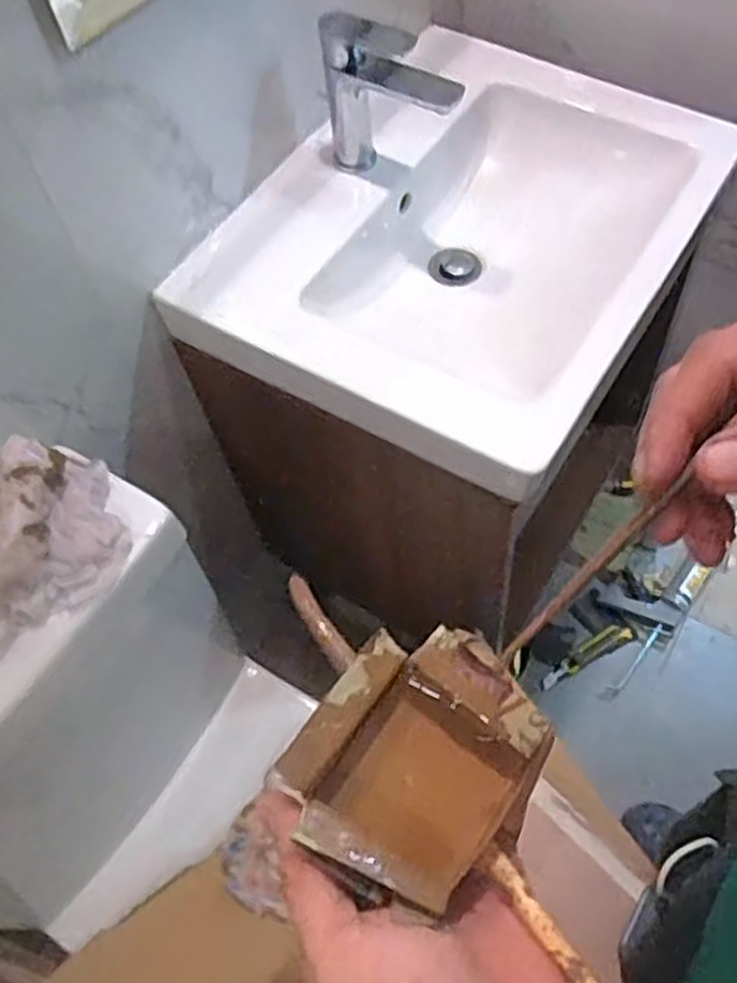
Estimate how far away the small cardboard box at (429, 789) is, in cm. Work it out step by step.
Opposite edges: (482, 639), (318, 858)
Actual size ≈ 10.3 cm
Size in the image = √((482 - 318)² + (858 - 639)²) = 274 px
Focal length ≈ 820 px
Depth = focal length · actual size / size in the image = 820 · 10.3 / 274 = 30.8 cm
